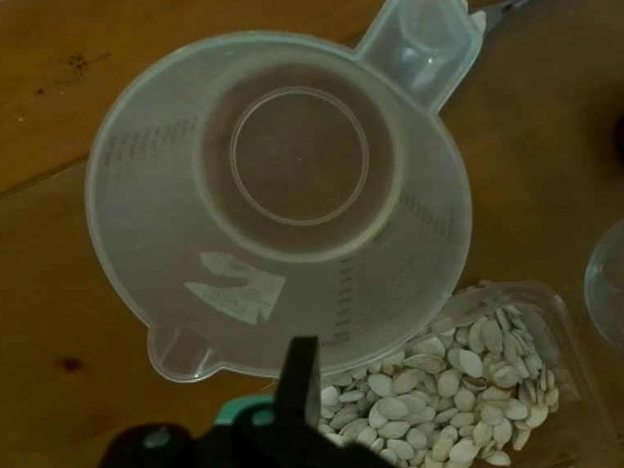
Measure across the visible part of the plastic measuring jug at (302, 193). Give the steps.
Actual size ≈ 12.8 cm
Endpoints: (256, 31), (352, 366)
Apparent size = √((352 − 256)² + (366 − 31)²) = 348 px
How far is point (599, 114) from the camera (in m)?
0.327
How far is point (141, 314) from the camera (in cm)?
22.4
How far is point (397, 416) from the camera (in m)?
0.345
